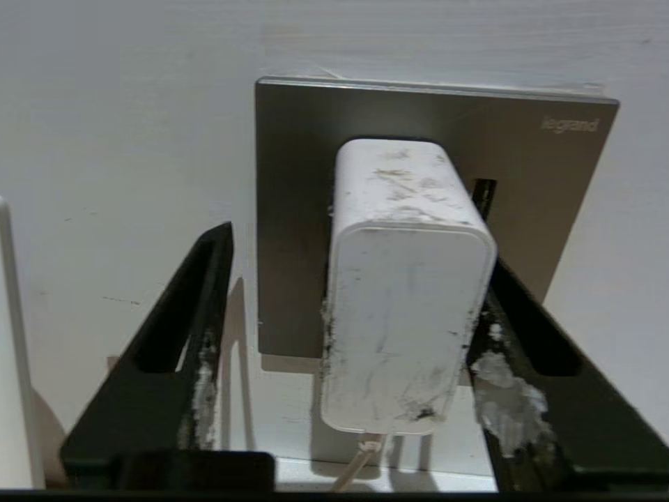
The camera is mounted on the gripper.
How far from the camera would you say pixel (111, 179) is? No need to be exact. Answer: about 133 millimeters
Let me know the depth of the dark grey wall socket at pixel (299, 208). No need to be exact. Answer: about 128 millimeters
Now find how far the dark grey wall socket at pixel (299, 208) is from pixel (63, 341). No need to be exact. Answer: about 110 millimeters
